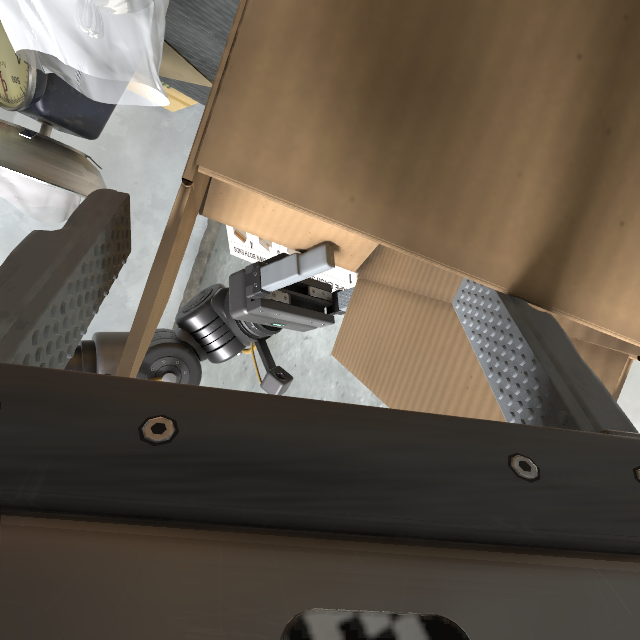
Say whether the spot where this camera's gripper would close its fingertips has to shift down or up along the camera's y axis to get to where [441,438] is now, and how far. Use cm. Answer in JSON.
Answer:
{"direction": "down", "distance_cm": 3.9}

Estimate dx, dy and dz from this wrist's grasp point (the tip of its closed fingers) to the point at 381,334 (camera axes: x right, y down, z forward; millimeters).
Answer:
(49, 32, 183)

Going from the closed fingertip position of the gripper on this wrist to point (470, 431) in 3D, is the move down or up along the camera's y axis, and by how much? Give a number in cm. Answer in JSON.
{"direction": "down", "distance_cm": 3.8}

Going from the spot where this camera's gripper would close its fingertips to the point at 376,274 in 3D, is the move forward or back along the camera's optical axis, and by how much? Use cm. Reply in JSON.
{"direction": "forward", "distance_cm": 22.5}

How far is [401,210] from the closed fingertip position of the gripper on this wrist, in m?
0.039

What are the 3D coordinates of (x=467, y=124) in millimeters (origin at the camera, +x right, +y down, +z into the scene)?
(39, -51, 123)

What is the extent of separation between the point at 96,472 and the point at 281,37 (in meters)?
0.103

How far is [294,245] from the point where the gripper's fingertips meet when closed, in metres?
0.250

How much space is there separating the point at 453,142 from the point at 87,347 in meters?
0.463

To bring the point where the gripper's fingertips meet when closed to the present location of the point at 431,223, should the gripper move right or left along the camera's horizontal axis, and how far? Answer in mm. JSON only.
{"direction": "right", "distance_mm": 34}

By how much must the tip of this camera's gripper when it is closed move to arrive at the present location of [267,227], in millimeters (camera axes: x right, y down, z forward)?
(-39, -54, 231)

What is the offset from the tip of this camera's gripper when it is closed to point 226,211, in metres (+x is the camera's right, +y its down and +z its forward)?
(-0.070, -0.065, 0.222)

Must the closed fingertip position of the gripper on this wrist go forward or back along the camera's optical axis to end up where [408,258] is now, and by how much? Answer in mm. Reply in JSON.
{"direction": "forward", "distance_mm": 179}

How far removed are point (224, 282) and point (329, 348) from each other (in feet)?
1.580

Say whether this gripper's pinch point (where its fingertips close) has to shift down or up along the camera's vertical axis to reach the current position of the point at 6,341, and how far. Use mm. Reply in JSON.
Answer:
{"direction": "down", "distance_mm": 25}

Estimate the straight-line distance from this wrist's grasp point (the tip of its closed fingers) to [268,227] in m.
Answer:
0.240

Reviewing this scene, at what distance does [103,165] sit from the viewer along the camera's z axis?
1.212m

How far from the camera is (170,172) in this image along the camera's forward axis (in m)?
1.294

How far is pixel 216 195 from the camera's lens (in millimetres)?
359

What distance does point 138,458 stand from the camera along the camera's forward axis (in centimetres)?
5.5
